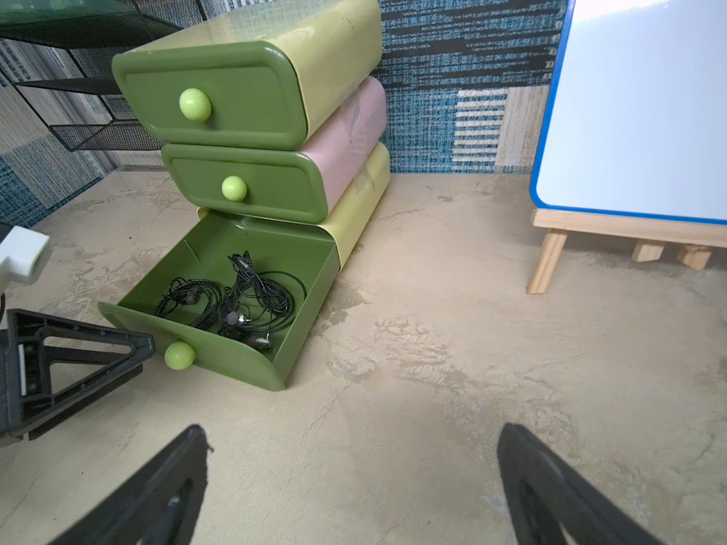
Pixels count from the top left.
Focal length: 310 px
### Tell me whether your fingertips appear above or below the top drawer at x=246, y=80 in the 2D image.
below

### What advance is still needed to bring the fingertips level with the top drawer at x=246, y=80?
~21.3 cm

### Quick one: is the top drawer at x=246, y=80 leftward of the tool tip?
yes

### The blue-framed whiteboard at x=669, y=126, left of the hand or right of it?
right

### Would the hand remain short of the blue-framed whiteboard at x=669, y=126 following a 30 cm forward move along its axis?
no

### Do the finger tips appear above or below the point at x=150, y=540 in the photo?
above

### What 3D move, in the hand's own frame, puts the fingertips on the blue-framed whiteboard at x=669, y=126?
right by 23.6 cm / up by 7.6 cm / forward by 19.1 cm

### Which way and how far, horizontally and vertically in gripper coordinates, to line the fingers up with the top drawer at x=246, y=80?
left by 8.7 cm / up by 10.5 cm

